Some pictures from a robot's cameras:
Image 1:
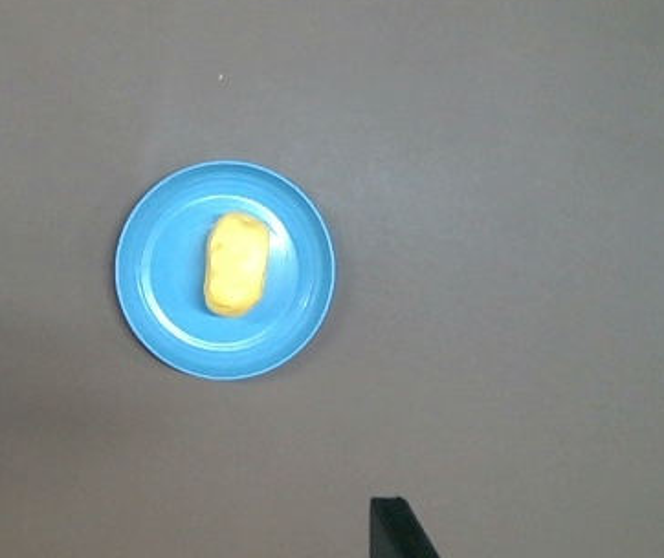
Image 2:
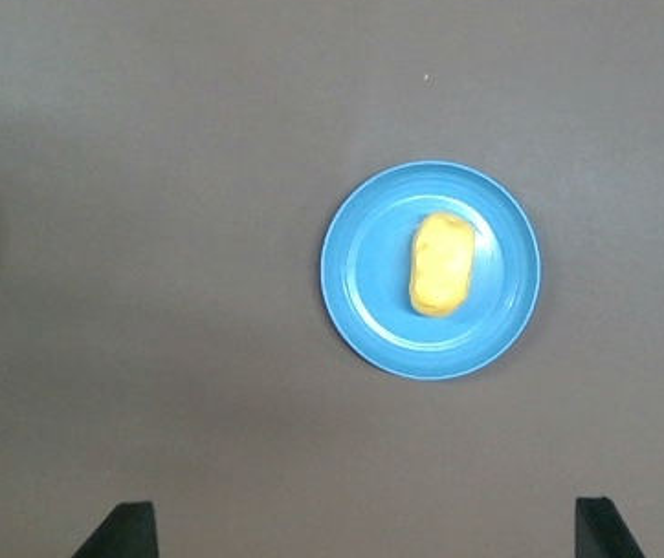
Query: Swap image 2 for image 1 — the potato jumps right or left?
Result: left
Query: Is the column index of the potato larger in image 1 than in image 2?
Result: no
